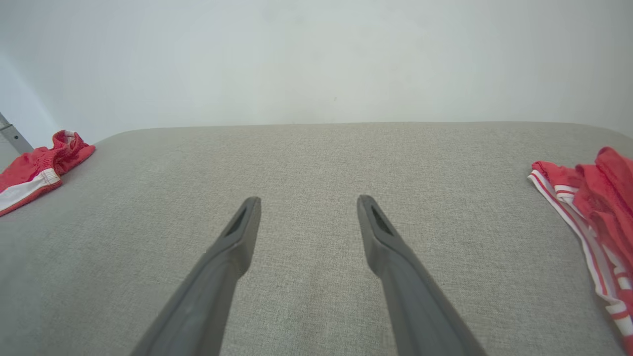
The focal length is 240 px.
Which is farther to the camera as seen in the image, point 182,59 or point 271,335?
point 182,59

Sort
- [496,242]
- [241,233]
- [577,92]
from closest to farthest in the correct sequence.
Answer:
[241,233]
[496,242]
[577,92]

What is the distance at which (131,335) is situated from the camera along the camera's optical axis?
187 millimetres

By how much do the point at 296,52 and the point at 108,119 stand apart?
711 mm

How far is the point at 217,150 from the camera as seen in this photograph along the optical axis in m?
0.391

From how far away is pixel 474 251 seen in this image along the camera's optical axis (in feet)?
0.632

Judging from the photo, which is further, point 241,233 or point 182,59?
point 182,59

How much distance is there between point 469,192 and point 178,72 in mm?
717

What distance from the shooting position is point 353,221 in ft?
0.762

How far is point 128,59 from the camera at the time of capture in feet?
2.074

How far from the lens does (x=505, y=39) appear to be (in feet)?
1.369

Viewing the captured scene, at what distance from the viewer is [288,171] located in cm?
30.9

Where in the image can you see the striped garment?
(603, 207)

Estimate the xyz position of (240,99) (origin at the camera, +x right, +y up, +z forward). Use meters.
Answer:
(-0.200, 0.254, 0.623)

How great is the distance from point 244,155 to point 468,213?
29.5 cm

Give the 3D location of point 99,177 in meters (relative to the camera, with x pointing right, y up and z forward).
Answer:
(-0.350, 0.031, 0.375)

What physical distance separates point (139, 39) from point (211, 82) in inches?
8.35

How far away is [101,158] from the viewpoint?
1.444 feet
